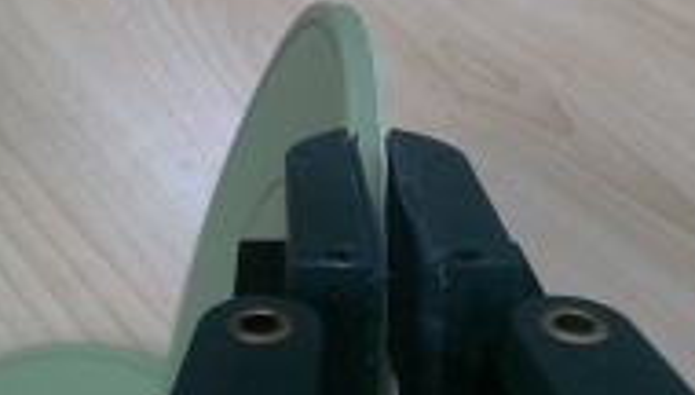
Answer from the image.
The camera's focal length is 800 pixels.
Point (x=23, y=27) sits 32.8 cm from the camera.
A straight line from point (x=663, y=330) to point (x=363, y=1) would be 16.5 cm long.
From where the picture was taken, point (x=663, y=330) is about 25.6 cm away.
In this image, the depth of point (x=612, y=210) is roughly 27.4 cm.
